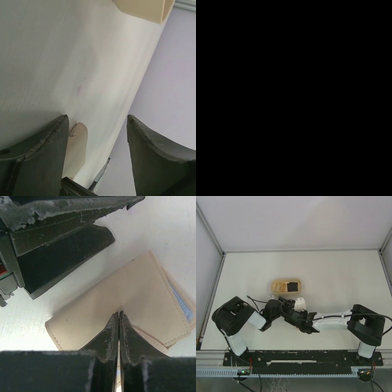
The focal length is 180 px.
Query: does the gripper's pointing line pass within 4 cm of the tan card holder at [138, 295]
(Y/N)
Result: Y.
